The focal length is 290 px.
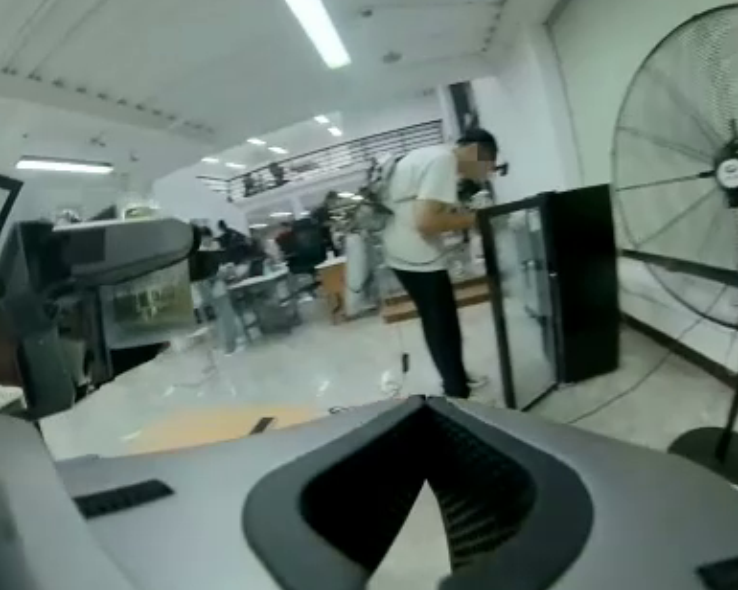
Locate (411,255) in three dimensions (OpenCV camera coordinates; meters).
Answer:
(0.198, -0.186, 1.359)

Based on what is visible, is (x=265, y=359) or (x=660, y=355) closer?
(x=660, y=355)

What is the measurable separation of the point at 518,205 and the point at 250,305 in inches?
156.77

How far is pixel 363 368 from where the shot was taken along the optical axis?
2526 mm

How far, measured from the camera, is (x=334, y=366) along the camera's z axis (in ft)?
8.84

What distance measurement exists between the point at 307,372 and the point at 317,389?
1.214 feet

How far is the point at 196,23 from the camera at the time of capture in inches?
61.04

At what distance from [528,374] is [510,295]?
1.740 feet

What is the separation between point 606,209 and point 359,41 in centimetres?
280.0

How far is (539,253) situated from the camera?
123.4cm

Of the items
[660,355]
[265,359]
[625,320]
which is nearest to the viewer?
[660,355]

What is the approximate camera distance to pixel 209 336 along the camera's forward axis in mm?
4430

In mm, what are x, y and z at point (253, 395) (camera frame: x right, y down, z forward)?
(-1020, 890, 2530)

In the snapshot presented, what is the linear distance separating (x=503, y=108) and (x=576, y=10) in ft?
5.84

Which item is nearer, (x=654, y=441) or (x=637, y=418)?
(x=654, y=441)

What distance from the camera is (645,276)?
1466 mm

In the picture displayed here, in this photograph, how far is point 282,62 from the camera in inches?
94.64

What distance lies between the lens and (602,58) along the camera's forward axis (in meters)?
1.25

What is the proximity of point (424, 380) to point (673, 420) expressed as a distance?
1.56 meters

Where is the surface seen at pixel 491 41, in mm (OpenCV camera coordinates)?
(1319, -2949, 2390)

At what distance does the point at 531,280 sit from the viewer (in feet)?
4.13

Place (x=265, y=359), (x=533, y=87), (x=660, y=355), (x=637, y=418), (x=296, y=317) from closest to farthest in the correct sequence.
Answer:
(x=637, y=418)
(x=660, y=355)
(x=533, y=87)
(x=265, y=359)
(x=296, y=317)

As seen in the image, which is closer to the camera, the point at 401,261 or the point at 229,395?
the point at 401,261
